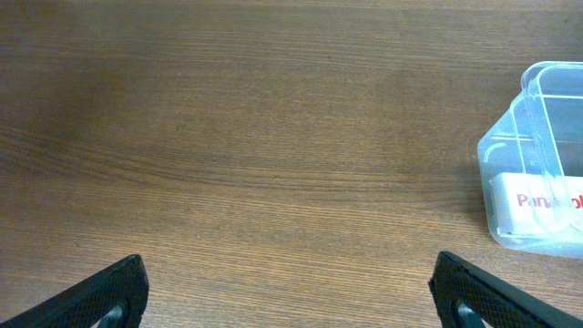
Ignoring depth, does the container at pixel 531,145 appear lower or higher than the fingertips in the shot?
Higher.

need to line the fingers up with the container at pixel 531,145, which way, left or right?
Right.

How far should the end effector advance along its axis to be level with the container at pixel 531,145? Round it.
14 cm.

